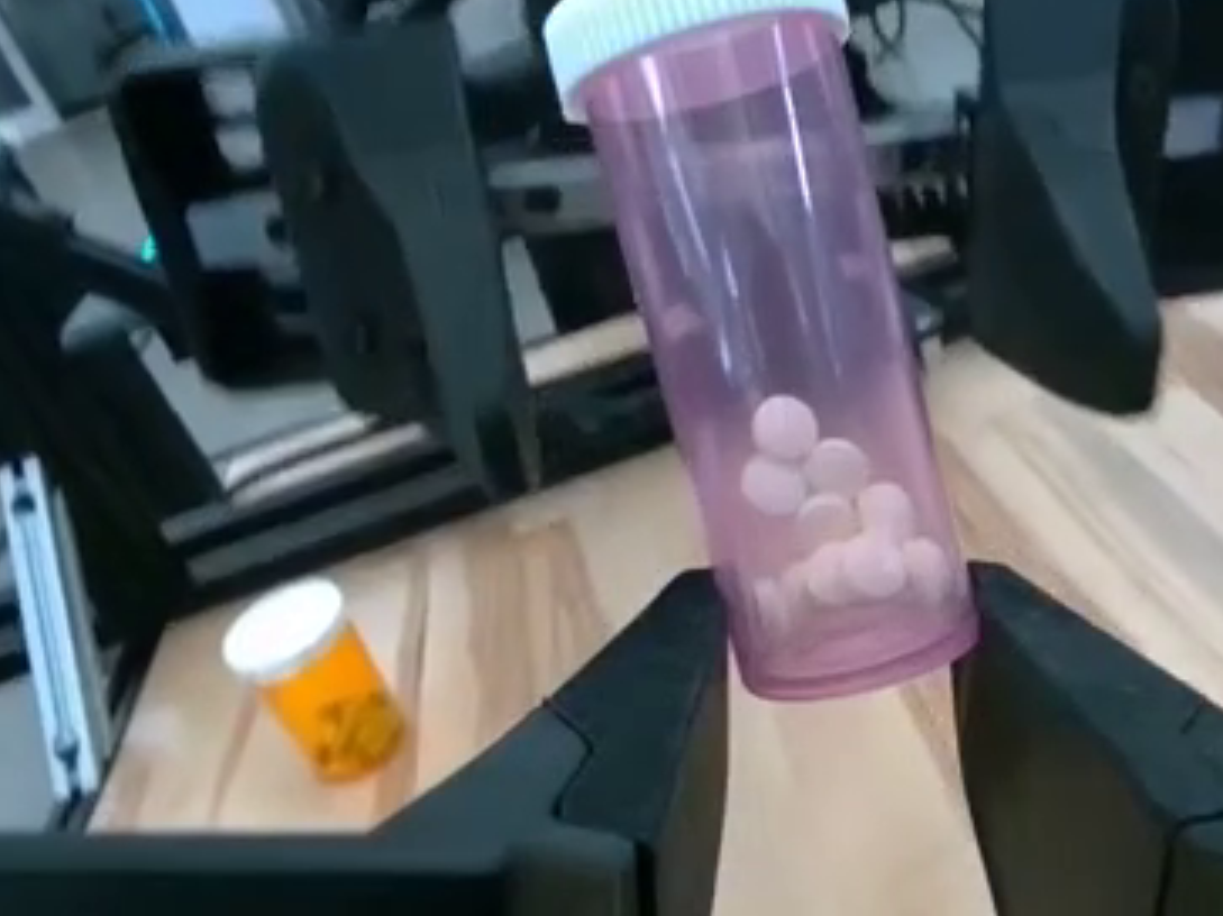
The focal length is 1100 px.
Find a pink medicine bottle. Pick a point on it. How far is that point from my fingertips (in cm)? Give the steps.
Where the fingertips would meet: at (844, 617), depth ~ 10.9 cm
Pink medicine bottle: at (763, 324), depth ~ 9.2 cm
Forward = object depth - fingertip depth = 9.2 - 10.9 = -1.7 cm
Right of the fingertips ~ -0.8 cm
Down from the fingertips ~ -2.7 cm
Straight-line distance = sqrt(forward**2 + right**2 + down**2) = sqrt((-1.7)**2 + (-0.8)**2 + (-2.7)**2) = 3.3 cm
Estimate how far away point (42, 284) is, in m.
0.48
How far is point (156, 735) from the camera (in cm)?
48.2
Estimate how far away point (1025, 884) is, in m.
0.09
